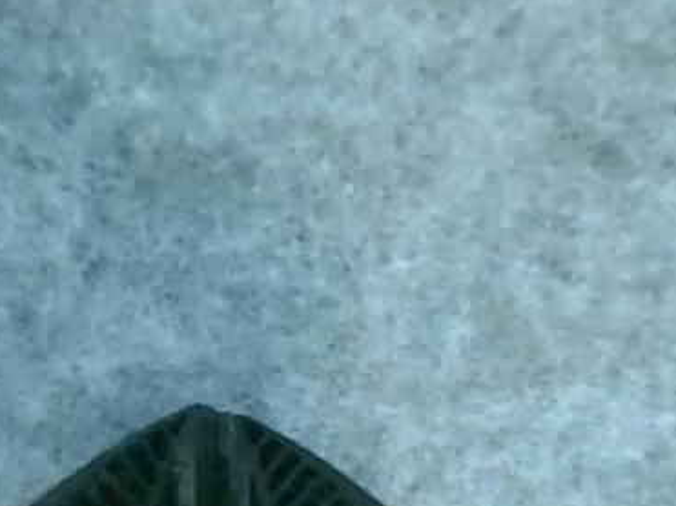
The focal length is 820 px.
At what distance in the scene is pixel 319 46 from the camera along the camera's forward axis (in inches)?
4.18

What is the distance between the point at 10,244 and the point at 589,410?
83 millimetres

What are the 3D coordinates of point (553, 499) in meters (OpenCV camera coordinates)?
(0.031, 0.035, 0.120)

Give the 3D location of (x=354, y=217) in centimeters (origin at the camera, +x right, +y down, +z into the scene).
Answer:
(0.2, -0.5, 11.0)

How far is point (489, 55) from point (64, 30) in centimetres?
5.4

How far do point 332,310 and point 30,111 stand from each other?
0.155 feet

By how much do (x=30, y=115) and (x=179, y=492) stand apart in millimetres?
51

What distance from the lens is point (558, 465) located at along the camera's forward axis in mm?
119

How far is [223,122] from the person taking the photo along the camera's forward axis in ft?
0.349

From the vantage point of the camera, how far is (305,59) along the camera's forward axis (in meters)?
0.106

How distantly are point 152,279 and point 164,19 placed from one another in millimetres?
34

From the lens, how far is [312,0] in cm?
10.5

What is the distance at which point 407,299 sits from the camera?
113mm

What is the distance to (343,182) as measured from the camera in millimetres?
109

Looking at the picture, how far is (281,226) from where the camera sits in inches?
4.30

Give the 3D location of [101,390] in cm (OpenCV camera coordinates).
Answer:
(-3.2, 1.9, 11.0)

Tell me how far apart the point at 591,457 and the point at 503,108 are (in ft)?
0.167

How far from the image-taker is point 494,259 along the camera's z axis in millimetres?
113
